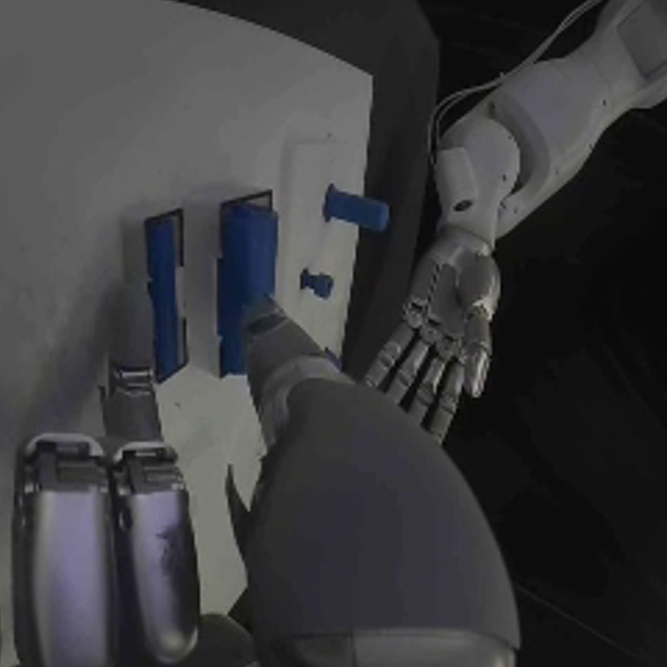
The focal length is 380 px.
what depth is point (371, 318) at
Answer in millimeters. 547 mm
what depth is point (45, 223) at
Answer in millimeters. 100 mm
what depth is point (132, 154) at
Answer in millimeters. 130 mm
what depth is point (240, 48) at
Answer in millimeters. 180 mm
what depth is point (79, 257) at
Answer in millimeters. 116 mm
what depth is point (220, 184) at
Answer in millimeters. 184 mm
